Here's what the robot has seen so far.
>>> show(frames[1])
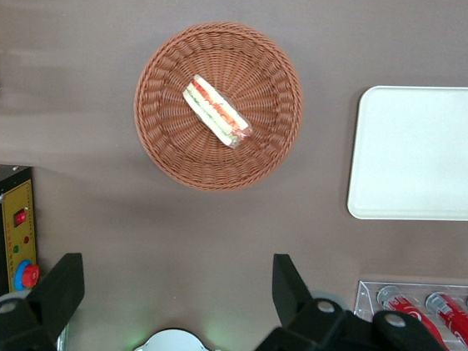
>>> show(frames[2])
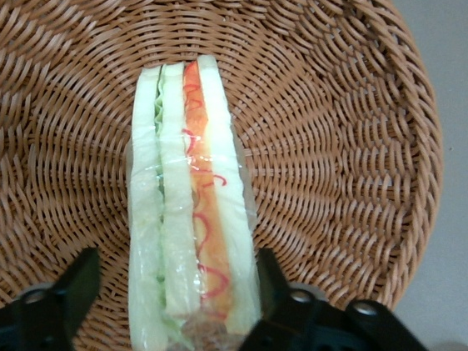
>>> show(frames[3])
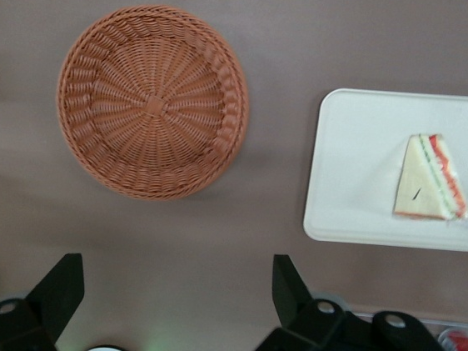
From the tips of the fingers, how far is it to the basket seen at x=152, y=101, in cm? approx. 39.3 centimeters
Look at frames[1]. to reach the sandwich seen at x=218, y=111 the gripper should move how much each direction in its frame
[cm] right 3.7 centimeters, then up 6.1 centimeters, then forward 37.5 centimeters
